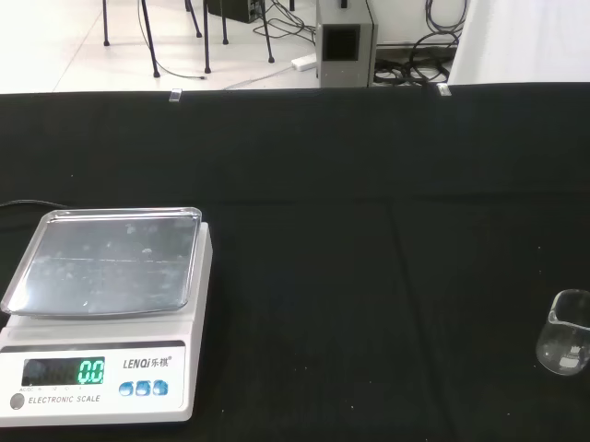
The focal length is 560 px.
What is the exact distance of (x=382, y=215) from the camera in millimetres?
777

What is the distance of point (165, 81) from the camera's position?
2.469 meters

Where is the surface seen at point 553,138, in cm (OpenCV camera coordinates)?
(41.9, -13.7, 93.0)

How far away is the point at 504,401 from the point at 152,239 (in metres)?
0.404

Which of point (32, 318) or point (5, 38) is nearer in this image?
point (32, 318)

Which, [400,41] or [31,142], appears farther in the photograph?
[400,41]

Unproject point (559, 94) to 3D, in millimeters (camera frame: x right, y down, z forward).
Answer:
(482, -236, 1048)

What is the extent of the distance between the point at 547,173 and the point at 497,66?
97.9cm

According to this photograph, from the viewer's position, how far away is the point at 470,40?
181.4 cm

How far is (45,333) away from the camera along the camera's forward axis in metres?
0.553

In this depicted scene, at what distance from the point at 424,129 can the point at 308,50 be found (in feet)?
6.245

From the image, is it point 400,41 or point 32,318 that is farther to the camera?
point 400,41

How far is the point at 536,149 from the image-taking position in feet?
2.971

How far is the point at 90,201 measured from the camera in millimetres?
795

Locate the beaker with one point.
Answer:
[565, 333]

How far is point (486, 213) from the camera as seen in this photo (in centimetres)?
78.2

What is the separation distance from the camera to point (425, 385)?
0.572 m

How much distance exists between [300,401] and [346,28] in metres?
1.678
